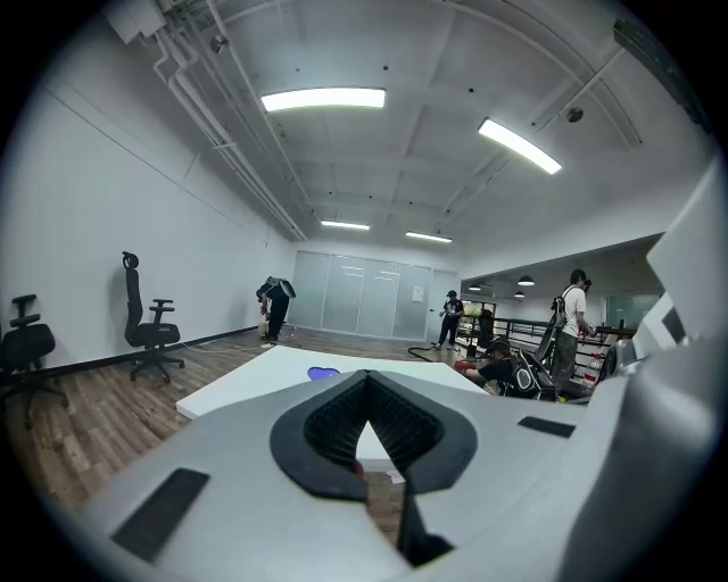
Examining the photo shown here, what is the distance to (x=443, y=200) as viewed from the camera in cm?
364.4

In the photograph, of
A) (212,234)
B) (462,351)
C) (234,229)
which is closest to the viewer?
(212,234)

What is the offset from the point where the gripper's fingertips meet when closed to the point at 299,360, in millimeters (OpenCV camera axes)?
(-275, 242, 548)

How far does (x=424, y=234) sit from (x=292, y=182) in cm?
326.5

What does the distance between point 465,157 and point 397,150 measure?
4.054 feet

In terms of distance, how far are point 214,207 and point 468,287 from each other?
7.338m

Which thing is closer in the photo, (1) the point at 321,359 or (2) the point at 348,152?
(1) the point at 321,359

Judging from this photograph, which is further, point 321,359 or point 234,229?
point 234,229

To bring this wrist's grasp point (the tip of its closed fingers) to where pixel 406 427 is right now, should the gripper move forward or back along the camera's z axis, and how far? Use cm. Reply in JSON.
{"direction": "back", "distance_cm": 3.7}

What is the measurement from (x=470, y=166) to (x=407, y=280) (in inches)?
128.19

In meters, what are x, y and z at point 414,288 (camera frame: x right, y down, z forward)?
(1.485, -0.048, 4.929)

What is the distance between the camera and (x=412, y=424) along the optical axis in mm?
71

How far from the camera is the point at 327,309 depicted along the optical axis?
15.654ft

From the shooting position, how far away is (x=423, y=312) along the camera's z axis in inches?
191.67

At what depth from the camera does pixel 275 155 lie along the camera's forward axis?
98.76 inches

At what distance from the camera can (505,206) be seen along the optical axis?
125.44 inches

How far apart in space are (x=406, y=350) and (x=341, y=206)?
3.822m

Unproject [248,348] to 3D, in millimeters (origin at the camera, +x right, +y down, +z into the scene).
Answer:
(-1814, 924, 2327)

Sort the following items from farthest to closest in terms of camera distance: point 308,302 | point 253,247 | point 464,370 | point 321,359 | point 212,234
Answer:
point 308,302 → point 253,247 → point 212,234 → point 464,370 → point 321,359

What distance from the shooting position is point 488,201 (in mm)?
3230

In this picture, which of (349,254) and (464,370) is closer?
(464,370)

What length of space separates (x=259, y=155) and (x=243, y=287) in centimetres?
254.4

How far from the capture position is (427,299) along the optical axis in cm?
490.7

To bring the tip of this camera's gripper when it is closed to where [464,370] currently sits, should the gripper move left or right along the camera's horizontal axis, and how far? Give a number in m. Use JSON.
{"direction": "right", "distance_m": 1.128}

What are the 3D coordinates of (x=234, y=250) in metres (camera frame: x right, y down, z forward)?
(-2.319, -0.705, 2.625)

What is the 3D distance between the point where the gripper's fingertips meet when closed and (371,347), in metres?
3.789

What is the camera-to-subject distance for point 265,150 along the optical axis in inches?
82.46
